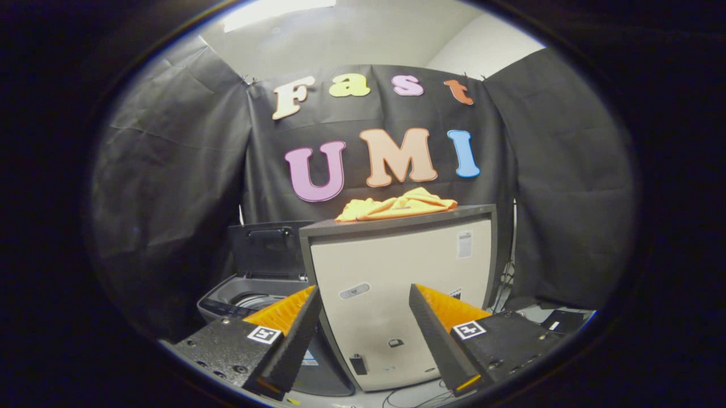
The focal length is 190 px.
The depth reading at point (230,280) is 50.4 centimeters.
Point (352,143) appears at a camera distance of 80.0 centimeters.
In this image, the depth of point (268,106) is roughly 75.4 centimeters.
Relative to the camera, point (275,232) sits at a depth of 55.9 centimeters.
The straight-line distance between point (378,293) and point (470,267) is 20.4 centimeters.
